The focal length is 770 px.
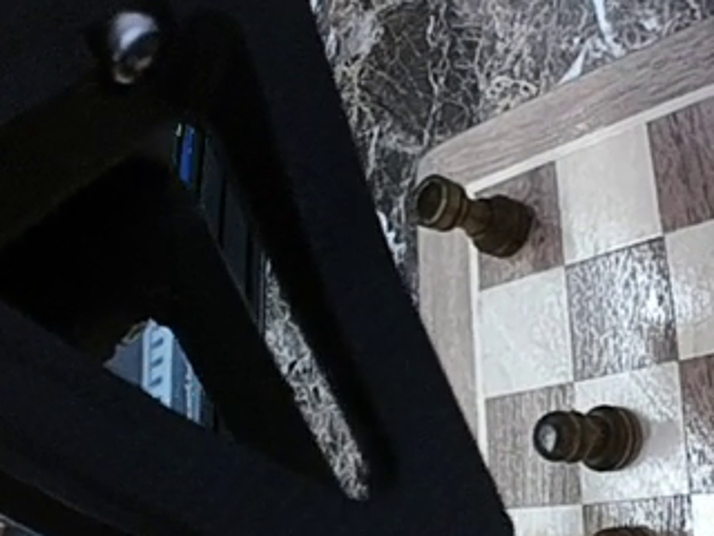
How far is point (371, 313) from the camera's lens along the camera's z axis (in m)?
0.075

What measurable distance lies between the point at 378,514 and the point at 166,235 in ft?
0.228

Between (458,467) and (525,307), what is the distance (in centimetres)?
13.2

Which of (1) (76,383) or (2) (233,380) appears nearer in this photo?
(1) (76,383)

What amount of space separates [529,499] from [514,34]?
161 mm

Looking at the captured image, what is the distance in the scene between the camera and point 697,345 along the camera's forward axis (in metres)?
0.158

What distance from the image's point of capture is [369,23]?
33.3 cm

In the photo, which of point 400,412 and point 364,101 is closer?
point 400,412

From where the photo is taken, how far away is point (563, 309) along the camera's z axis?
0.624 feet

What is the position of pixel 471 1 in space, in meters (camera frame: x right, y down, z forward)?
(0.042, -0.104, 0.283)

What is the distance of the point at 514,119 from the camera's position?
218 millimetres

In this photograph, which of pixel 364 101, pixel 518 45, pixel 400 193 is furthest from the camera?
pixel 364 101

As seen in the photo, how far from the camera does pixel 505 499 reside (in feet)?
0.630

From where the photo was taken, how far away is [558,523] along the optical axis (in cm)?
17.7

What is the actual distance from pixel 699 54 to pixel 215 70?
0.140 m

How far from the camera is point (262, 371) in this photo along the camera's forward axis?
0.116 meters

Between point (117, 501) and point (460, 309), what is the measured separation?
0.167 m

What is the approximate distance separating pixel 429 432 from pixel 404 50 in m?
0.257

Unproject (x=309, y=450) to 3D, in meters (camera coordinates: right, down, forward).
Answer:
(-0.007, 0.026, 0.110)

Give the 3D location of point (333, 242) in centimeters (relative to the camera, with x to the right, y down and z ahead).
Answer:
(-0.2, -0.2, 7.5)

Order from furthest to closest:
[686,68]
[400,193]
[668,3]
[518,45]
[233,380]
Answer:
[400,193], [518,45], [668,3], [686,68], [233,380]

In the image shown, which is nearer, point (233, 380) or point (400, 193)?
point (233, 380)

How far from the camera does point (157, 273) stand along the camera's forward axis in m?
0.121
